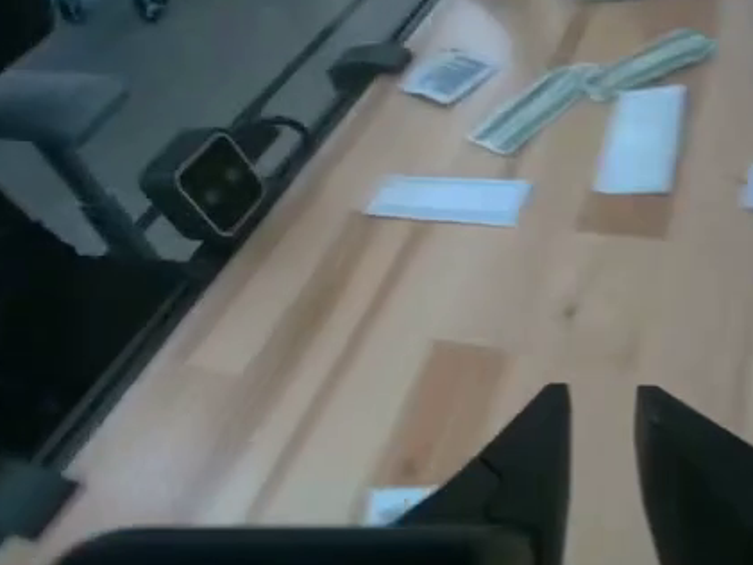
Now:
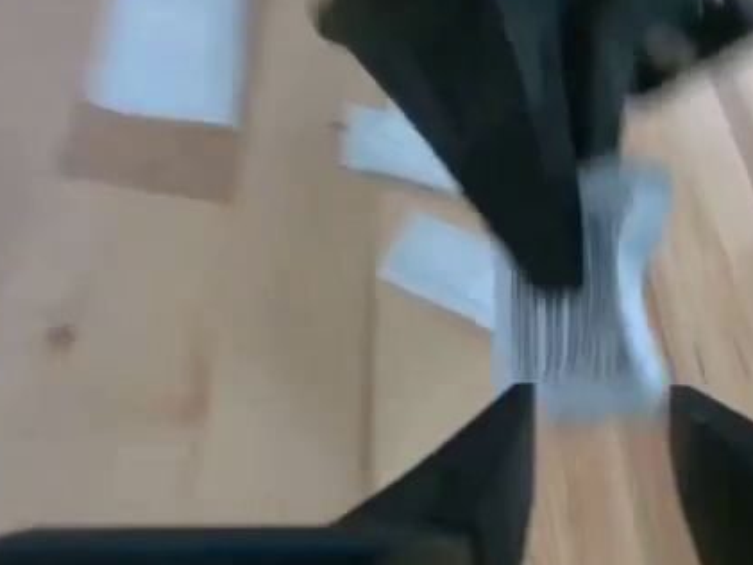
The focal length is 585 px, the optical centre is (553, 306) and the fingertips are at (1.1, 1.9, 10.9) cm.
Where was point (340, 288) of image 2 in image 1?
[734, 288]
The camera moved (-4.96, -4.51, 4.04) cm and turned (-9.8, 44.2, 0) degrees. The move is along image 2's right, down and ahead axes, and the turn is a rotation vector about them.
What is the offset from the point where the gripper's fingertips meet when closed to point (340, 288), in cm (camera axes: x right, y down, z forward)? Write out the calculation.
In image 1: (734, 288)
Lens distortion: small
Corrected for the turn = (734, 288) rotated by (9.8, -44.2, 0) degrees = (252, 176)
Shift in y = 176 - 288 = -112 px
Pixels from centre = 176 - 306 = -130 px
Depth = (focal length · move down - pixels from centre · move ahead) / shift = (585 · (-4.51) - (-130) · 4.04) / (-112) = (-2638.35 - (-525.2)) / (-112) = -2113.15 / (-112) = 18.9 cm
Right of the camera = (x - centre x) · depth / focal length = (340 - 553) · 18.9 / 585 = -6.9 cm
Down from the camera = (y - centre y) · depth / focal length = (288 - 306) · 18.9 / 585 = -0.6 cm
Offset = (right, down, depth) - fingertips = (-6.9, -0.6, 18.9) - (1.1, 1.9, 10.9) = (-8.0, -2.5, 8.0) cm
Is that point where the fingertips would close? no
